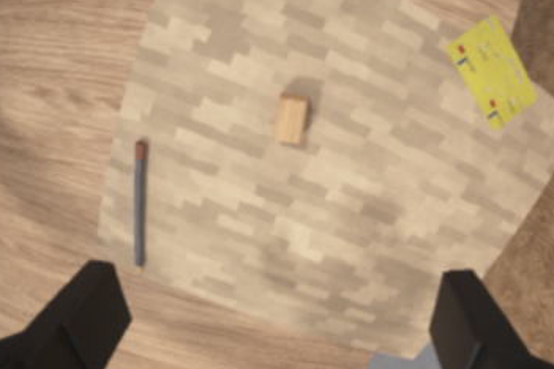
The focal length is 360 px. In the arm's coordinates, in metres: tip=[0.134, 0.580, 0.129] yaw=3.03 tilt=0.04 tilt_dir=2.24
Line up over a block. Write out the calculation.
Block: pixel (291, 117)
Going straight down, the gripper lands at: (294, 122)
Offset right in the image: about -0.002 m
Offset up in the image: about 0.003 m
Image right, in the arm's axes = (cos(yaw), sin(yaw)) = (cos(3.03), sin(3.03)) = (-0.994, 0.111)
Image up, in the arm's axes = (-sin(yaw), cos(yaw)) = (-0.111, -0.994)
Move = offset right * image right + offset up * image up = -0.002 * (-0.994, 0.111) + 0.003 * (-0.111, -0.994) = (0.002, -0.003) m
Goal = tip + move = (0.134, 0.580) + (0.002, -0.003) = (0.136, 0.577) m
Distance to move = sqrt(0.002^2 + (-0.003)^2) = 0.004 m
Lined up before the move (within 0.02 m)? 0.004 < 0.02, so yes
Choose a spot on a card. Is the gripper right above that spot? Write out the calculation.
Card: pixel (493, 71)
Going straight down, the gripper lands at: (294, 122)
Offset right in the image: about 0.160 m
Offset up in the image: about 0.042 m
Image right, in the arm's axes = (cos(yaw), sin(yaw)) = (cos(3.03), sin(3.03)) = (-0.994, 0.111)
Image up, in the arm's axes = (-sin(yaw), cos(yaw)) = (-0.111, -0.994)
Move = offset right * image right + offset up * image up = 0.160 * (-0.994, 0.111) + 0.042 * (-0.111, -0.994) = (-0.164, -0.024) m
Goal = tip + move = (0.134, 0.580) + (-0.164, -0.024) = (-0.030, 0.556) m
Distance to move = sqrt((-0.164)^2 + (-0.024)^2) = 0.166 m
Lined up (within 0.02 m)? 0.166 >= 0.02, so no
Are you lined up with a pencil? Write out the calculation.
Pencil: pixel (139, 202)
Going straight down, the gripper lands at: (294, 122)
Offset right in the image: about -0.140 m
Offset up in the image: about -0.073 m
Image right, in the arm's axes = (cos(yaw), sin(yaw)) = (cos(3.03), sin(3.03)) = (-0.994, 0.111)
Image up, in the arm's axes = (-sin(yaw), cos(yaw)) = (-0.111, -0.994)
Move = offset right * image right + offset up * image up = -0.140 * (-0.994, 0.111) + (-0.073) * (-0.111, -0.994) = (0.147, 0.057) m
Goal = tip + move = (0.134, 0.580) + (0.147, 0.057) = (0.281, 0.637) m
Distance to move = sqrt(0.147^2 + 0.057^2) = 0.158 m
Lined up (within 0.02 m)? 0.158 >= 0.02, so no
